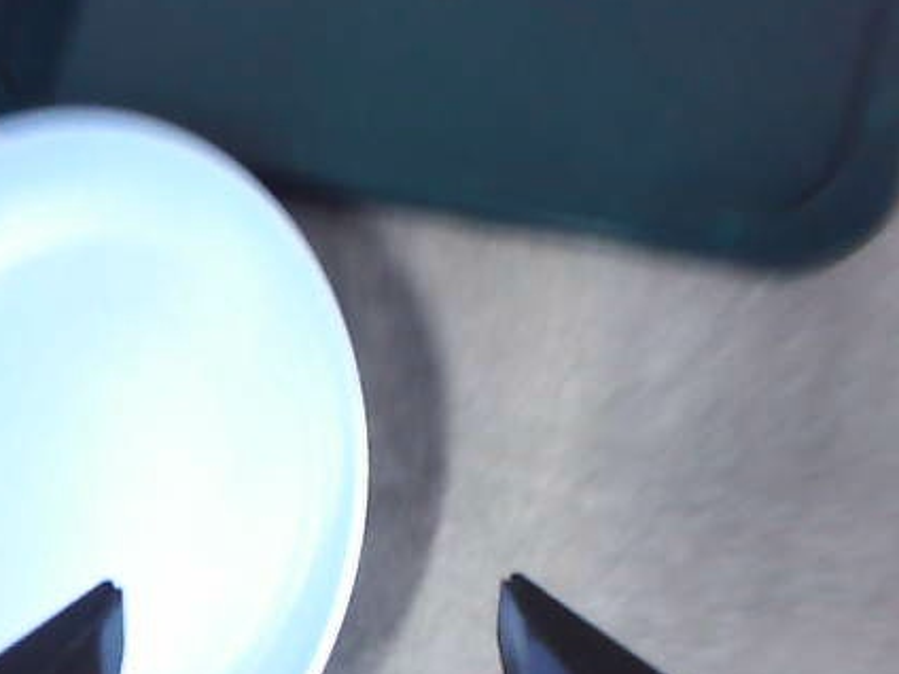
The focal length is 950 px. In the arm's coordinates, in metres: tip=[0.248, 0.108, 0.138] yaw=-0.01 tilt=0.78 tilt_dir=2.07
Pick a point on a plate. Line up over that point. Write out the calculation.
Plate: at (60, 371)
Going straight down, the gripper lands at: (521, 636)
Offset right in the picture ~ -0.131 m
Offset up in the picture ~ 0.077 m
Picture right, in the arm's axes = (cos(yaw), sin(yaw)) = (cos(-0.01), sin(-0.01)) = (1.000, -0.010)
Picture up, in the arm's axes = (-sin(yaw), cos(yaw)) = (0.010, 1.000)
Move = offset right * picture right + offset up * picture up = -0.131 * (1.000, -0.010) + 0.077 * (0.010, 1.000) = (-0.130, 0.078) m
Target = tip + move = (0.248, 0.108) + (-0.130, 0.078) = (0.118, 0.186) m
Distance to move = sqrt((-0.130)**2 + 0.078**2) = 0.152 m
Lined up already (within 0.02 m)? 0.152 >= 0.02, so no
